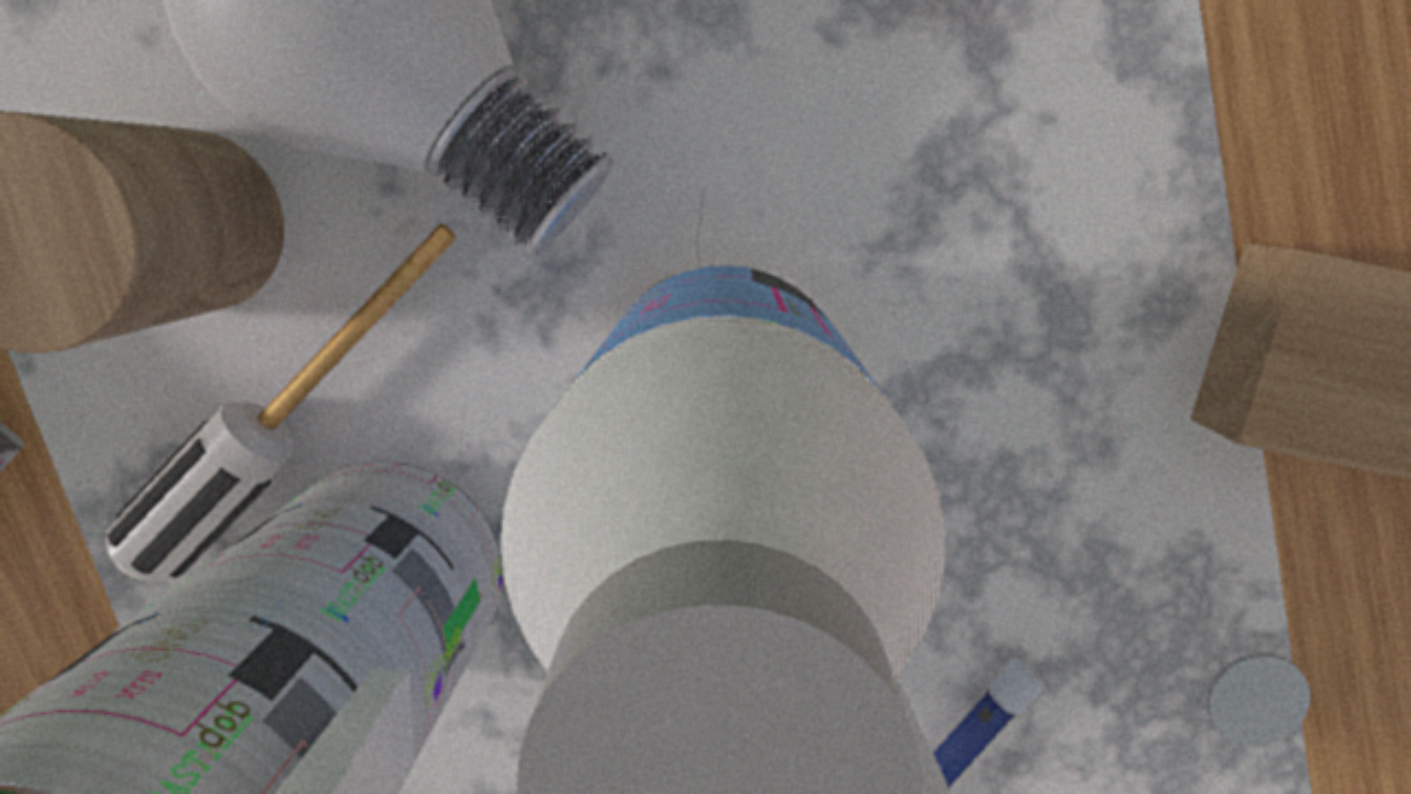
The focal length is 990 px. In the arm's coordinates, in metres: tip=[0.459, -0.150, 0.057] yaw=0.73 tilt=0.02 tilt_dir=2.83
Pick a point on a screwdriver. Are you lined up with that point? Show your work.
Screwdriver: at (239, 451)
Spot straight below the gripper: (673, 502)
Gap right in the picture ≈ -0.094 m
Gap up in the picture ≈ 0.015 m
Picture right, in the arm's axes = (cos(yaw), sin(yaw)) = (cos(0.73), sin(0.73)) = (0.745, 0.667)
Picture up, in the arm's axes = (-sin(yaw), cos(yaw)) = (-0.667, 0.745)
Move = gap right × picture right + gap up × picture up = -0.094 × (0.745, 0.667) + 0.015 × (-0.667, 0.745) = (-0.080, -0.052) m
Target = tip + move = (0.459, -0.150) + (-0.080, -0.052) = (0.379, -0.202) m
Length of the move = √((-0.080)² + (-0.052)²) = 0.095 m
Lined up (within 0.02 m)? 0.095 ≥ 0.02, so no
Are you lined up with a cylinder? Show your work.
Cylinder: at (124, 228)
Spot straight below the gripper: (673, 502)
Gap right in the picture ≈ -0.090 m
Gap up in the picture ≈ 0.064 m
Picture right, in the arm's axes = (cos(yaw), sin(yaw)) = (cos(0.73), sin(0.73)) = (0.745, 0.667)
Picture up, in the arm's axes = (-sin(yaw), cos(yaw)) = (-0.667, 0.745)
Move = gap right × picture right + gap up × picture up = -0.090 × (0.745, 0.667) + 0.064 × (-0.667, 0.745) = (-0.110, -0.012) m
Target = tip + move = (0.459, -0.150) + (-0.110, -0.012) = (0.349, -0.162) m
Length of the move = √((-0.110)² + (-0.012)²) = 0.111 m
Lined up (within 0.02 m)? 0.111 ≥ 0.02, so no
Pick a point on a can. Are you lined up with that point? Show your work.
Can: at (270, 645)
Spot straight below the gripper: (673, 502)
Gap right in the picture ≈ -0.054 m
Gap up in the picture ≈ 0.007 m (as if seen from straight overhead; perspective puts the point's pixel below the landing spot)
Picture right, in the arm's axes = (cos(yaw), sin(yaw)) = (cos(0.73), sin(0.73)) = (0.745, 0.667)
Picture up, in the arm's axes = (-sin(yaw), cos(yaw)) = (-0.667, 0.745)
Move = gap right × picture right + gap up × picture up = -0.054 × (0.745, 0.667) + 0.007 × (-0.667, 0.745) = (-0.045, -0.031) m
Target = tip + move = (0.459, -0.150) + (-0.045, -0.031) = (0.414, -0.181) m
Length of the move = √((-0.045)² + (-0.031)²) = 0.055 m
Lined up (within 0.02 m)? 0.055 ≥ 0.02, so no
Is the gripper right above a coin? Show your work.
Coin: at (1257, 700)
Spot straight below the gripper: (673, 502)
Gap right in the picture ≈ 0.143 m
Gap up in the picture ≈ -0.044 m
Picture right, in the arm's axes = (cos(yaw), sin(yaw)) = (cos(0.73), sin(0.73)) = (0.745, 0.667)
Picture up, in the arm's axes = (-sin(yaw), cos(yaw)) = (-0.667, 0.745)
Move = gap right × picture right + gap up × picture up = 0.143 × (0.745, 0.667) + (-0.044) × (-0.667, 0.745) = (0.136, 0.063) m
Target = tip + move = (0.459, -0.150) + (0.136, 0.063) = (0.595, -0.087) m
Length of the move = √(0.136² + 0.063²) = 0.150 m
Lined up (within 0.02 m)? 0.150 ≥ 0.02, so no
